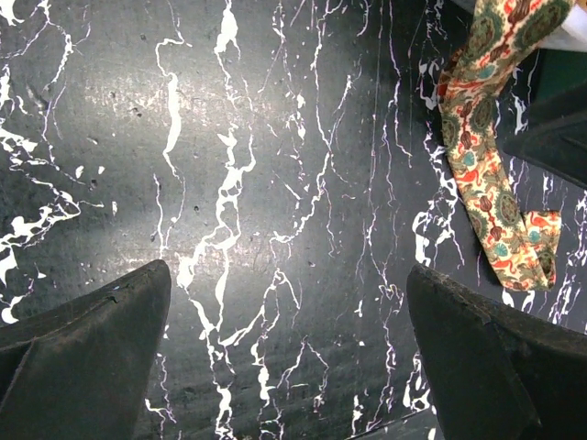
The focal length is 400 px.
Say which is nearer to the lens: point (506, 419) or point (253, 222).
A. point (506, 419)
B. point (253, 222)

A. point (506, 419)

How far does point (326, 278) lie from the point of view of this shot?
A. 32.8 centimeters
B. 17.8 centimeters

A. 32.8 centimeters

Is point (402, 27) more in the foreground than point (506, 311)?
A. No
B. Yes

A. No

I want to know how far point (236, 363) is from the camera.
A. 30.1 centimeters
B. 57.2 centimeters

A. 30.1 centimeters

